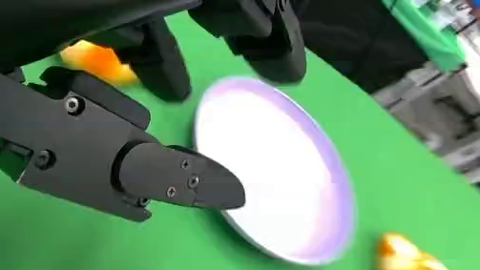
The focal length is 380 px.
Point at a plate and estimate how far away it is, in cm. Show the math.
Pixel: (276, 182)
Edge pixels: (238, 77), (313, 266)
Apparent size = √((313 - 238)² + (266 - 77)²) = 203 px
Real size ≈ 19.1 cm
Distance = focal length × real size / apparent size = 380 × 19.1 / 203 = 35.8 cm
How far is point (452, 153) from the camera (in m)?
1.136
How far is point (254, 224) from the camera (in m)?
0.317
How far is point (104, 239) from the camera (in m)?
0.240
